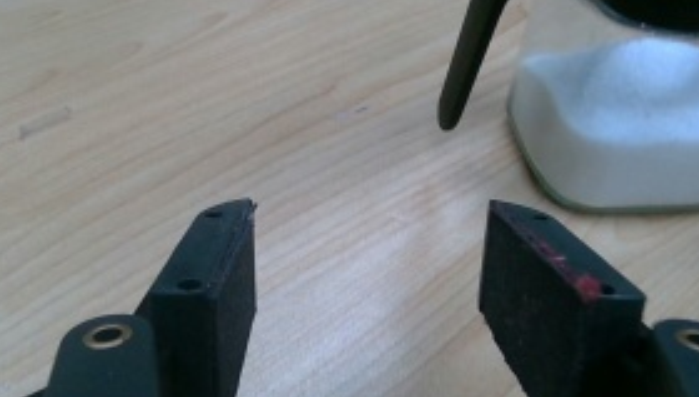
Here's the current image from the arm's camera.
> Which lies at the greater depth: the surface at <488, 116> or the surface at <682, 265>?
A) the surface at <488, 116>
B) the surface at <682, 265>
A) the surface at <488, 116>
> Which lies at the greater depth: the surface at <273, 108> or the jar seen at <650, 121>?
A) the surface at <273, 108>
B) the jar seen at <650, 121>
A) the surface at <273, 108>
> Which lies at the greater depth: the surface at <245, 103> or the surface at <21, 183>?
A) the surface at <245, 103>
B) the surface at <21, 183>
A) the surface at <245, 103>
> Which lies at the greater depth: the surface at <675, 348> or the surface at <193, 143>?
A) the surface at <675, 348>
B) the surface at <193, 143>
B) the surface at <193, 143>
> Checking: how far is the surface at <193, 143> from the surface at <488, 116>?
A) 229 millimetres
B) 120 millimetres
B) 120 millimetres
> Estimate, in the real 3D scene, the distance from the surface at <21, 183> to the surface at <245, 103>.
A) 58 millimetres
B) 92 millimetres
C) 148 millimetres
B) 92 millimetres
